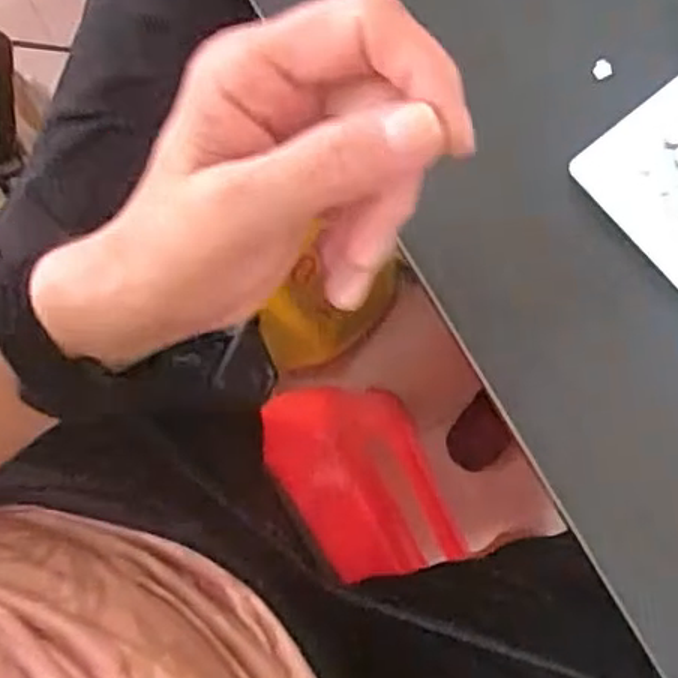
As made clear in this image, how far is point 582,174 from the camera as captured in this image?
0.327 metres

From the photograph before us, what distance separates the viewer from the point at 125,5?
40.6cm

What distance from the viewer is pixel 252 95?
227mm

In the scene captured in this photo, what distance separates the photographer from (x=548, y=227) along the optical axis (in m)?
0.329

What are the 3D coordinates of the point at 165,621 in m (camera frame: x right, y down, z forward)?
(-0.066, 0.110, 0.357)

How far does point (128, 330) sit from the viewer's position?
0.271 m

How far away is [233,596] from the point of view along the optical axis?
37.6 cm

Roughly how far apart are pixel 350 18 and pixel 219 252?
70 millimetres

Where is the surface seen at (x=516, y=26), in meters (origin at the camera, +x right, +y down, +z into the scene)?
(0.079, -0.139, 0.364)

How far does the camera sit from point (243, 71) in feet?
0.738

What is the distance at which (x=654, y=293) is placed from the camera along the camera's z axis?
1.047 ft

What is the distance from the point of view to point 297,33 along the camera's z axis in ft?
0.727

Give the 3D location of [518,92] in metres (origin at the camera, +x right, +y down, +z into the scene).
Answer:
(0.077, -0.105, 0.351)
